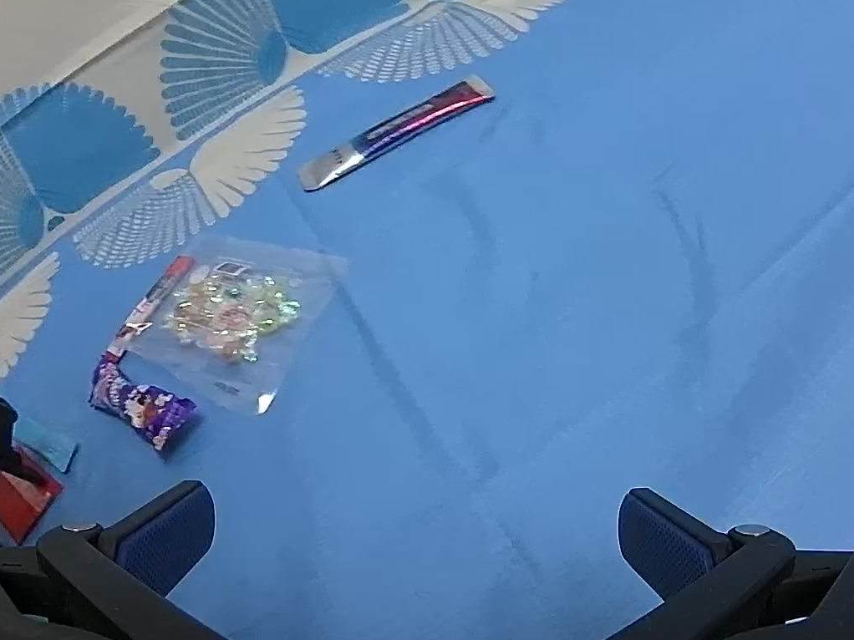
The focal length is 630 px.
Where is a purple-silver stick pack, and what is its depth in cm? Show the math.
Pixel: (398, 134)
Opposite edges: (301, 183), (486, 84)
Size in pixels = sqrt((486 - 301)^2 + (183 - 84)^2) = 210 px
Physical size: about 16.3 cm
Distance = focal length * physical size / size in pixels = 630 * 16.3 / 210 = 48.9 cm
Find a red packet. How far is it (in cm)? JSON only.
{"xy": [22, 494], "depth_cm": 36.8}
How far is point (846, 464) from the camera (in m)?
0.202
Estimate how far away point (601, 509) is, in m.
0.238
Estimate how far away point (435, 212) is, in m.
0.391
